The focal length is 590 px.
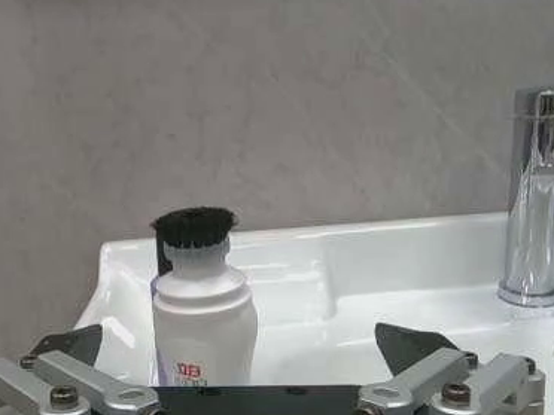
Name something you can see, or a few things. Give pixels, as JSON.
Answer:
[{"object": "bottle", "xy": [204, 313]}]

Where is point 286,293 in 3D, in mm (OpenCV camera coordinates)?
(8, 81, 561)

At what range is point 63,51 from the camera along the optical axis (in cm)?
54.4

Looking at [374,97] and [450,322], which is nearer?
[450,322]

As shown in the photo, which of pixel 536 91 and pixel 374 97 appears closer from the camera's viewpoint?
pixel 536 91

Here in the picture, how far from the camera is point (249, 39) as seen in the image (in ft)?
1.86

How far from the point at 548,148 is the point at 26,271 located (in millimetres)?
500

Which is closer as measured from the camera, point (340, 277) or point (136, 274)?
point (136, 274)

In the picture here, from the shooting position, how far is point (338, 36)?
1.895 feet

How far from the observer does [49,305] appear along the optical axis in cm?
58.2

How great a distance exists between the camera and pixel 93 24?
544 millimetres

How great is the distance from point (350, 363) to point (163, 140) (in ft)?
0.89

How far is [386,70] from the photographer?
1.932ft

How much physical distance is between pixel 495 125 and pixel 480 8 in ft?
0.38

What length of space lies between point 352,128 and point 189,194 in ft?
0.57

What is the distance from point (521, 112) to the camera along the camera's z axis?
52.9 cm

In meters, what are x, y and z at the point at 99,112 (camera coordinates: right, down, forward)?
(-0.174, -0.093, 0.558)

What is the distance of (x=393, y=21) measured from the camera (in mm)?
582
